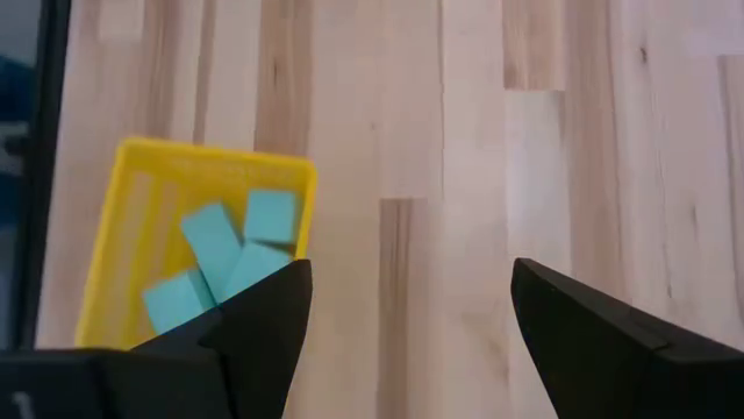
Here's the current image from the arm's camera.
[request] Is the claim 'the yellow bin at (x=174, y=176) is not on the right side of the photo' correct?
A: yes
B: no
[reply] A: yes
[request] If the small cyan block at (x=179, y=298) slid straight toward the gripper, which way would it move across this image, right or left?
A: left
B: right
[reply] B: right
